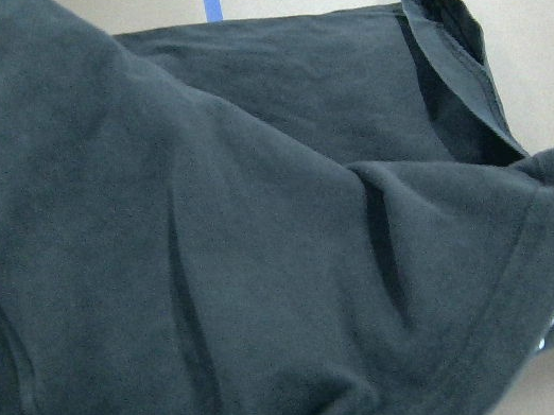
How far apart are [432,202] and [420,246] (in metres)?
0.02

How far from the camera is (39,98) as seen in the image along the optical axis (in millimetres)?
212

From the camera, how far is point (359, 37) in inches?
11.75

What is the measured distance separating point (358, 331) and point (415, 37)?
0.618 feet

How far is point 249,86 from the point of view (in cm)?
27.4

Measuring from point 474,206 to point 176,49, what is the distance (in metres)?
0.18

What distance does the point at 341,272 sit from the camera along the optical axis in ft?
0.67

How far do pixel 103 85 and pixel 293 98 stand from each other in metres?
0.10

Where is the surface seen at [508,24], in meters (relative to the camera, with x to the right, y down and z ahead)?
(0.151, -0.119, 0.318)

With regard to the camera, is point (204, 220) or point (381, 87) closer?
point (204, 220)

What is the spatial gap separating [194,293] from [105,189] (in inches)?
2.33

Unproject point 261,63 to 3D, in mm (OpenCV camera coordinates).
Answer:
(-9, -82, 281)

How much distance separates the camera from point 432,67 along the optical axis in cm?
28.6

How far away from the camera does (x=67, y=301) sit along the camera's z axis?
0.19 metres

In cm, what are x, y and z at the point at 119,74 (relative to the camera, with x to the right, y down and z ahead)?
(-7.0, -5.9, 22.1)

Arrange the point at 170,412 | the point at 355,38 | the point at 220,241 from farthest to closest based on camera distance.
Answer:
1. the point at 355,38
2. the point at 220,241
3. the point at 170,412

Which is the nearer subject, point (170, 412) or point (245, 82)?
point (170, 412)

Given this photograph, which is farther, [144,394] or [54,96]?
[54,96]

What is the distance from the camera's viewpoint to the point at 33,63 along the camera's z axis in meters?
0.22

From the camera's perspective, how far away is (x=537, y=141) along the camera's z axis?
275 millimetres

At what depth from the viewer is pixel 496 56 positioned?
11.99 inches

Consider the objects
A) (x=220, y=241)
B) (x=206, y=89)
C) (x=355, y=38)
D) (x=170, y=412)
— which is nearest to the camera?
(x=170, y=412)

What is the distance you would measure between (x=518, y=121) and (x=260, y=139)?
15.9cm
